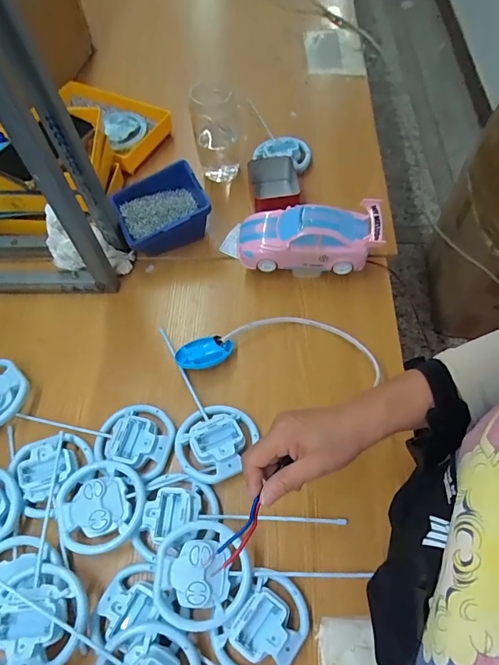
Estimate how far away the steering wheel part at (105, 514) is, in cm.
46.0
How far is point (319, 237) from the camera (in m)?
0.529
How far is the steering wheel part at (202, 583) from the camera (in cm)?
42.0
